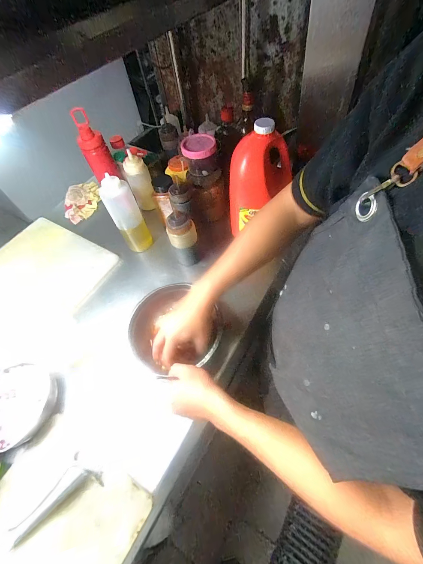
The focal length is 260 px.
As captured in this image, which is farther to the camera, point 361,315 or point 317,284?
point 317,284

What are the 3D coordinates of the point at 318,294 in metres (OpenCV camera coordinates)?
(0.129, 0.013, 0.311)

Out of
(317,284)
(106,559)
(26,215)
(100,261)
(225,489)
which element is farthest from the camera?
(225,489)

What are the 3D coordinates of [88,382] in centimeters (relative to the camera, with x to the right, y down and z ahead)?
(-25.6, 20.5, 57.2)

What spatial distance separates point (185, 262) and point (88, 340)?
29.2 centimetres

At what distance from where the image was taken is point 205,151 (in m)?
0.62

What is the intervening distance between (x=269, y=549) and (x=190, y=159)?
1.49 m

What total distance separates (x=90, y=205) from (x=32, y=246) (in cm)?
22.1

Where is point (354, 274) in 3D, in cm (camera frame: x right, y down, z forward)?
(13.9, -0.9, 24.9)

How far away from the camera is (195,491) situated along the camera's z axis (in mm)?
1195

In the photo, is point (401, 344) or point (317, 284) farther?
point (317, 284)

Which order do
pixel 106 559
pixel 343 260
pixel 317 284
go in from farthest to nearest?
pixel 106 559 > pixel 317 284 > pixel 343 260

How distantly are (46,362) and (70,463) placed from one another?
19.8 centimetres

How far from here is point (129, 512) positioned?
0.45 meters

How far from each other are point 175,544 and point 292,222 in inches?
53.63

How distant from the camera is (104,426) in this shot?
1.763 feet

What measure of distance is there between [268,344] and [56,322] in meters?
0.49

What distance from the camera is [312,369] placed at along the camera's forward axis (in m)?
0.28

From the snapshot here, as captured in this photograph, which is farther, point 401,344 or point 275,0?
point 275,0

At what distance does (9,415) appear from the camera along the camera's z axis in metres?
0.53

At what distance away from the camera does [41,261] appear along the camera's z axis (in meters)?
0.73

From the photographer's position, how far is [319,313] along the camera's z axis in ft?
1.00

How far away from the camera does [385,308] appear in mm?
212
